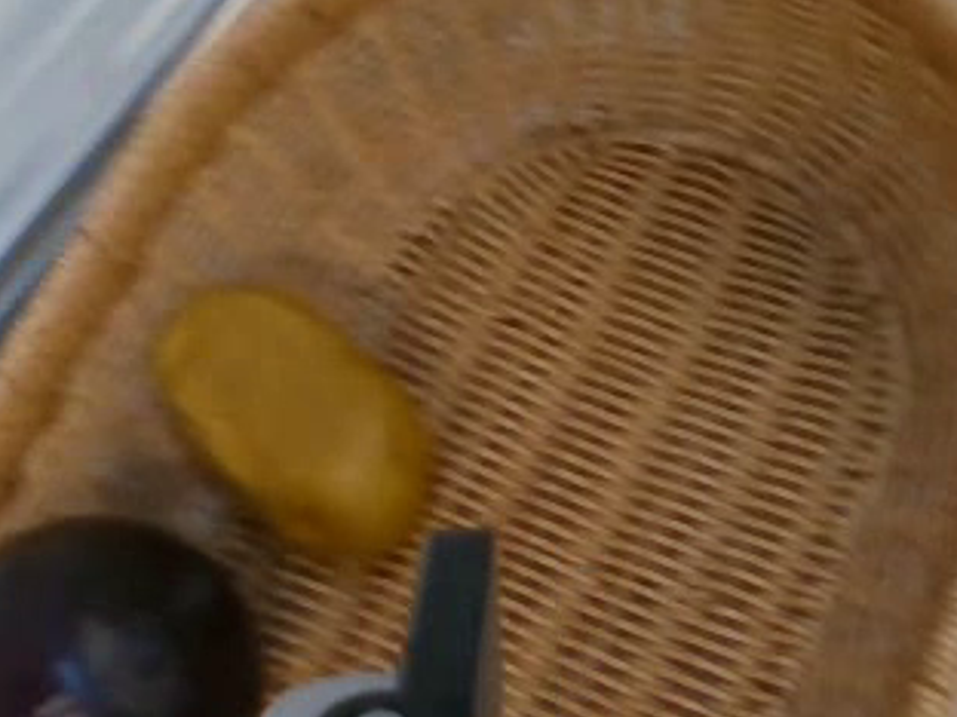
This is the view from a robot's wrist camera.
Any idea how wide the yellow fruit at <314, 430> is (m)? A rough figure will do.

0.05 metres or so.

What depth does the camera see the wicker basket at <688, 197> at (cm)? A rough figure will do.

About 55 centimetres.

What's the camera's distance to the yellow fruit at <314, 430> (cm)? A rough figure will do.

Roughly 48 centimetres.

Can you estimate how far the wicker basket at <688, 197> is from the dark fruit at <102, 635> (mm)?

About 212 millimetres apart.

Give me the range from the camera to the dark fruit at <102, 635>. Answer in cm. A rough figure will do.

Looks like 44 centimetres.

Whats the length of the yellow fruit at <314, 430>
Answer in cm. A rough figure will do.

I'd say 9 centimetres.

